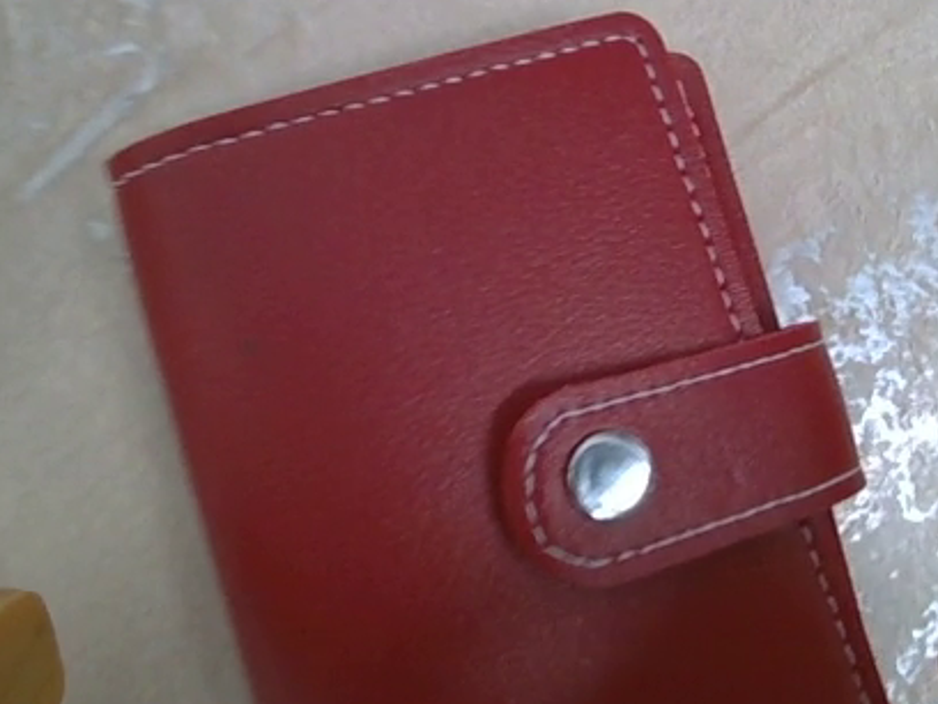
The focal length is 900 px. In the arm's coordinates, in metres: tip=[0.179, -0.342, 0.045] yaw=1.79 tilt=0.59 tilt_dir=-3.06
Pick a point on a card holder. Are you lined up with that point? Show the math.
Card holder: pixel (449, 412)
Spot straight below the gripper: (483, 600)
Error right in the picture ~ -0.004 m
Error up in the picture ~ 0.021 m
Picture right, in the arm's axes = (cos(yaw), sin(yaw)) = (cos(1.79), sin(1.79)) = (-0.217, 0.976)
Picture up, in the arm's axes = (-sin(yaw), cos(yaw)) = (-0.976, -0.217)
Move = error right * picture right + error up * picture up = -0.004 * (-0.217, 0.976) + 0.021 * (-0.976, -0.217) = (-0.020, -0.008) m
Target = tip + move = (0.179, -0.342) + (-0.020, -0.008) = (0.159, -0.350) m
Length of the move = sqrt((-0.020)**2 + (-0.008)**2) = 0.022 m
Lined up (within 0.02 m)? 0.022 >= 0.02, so no
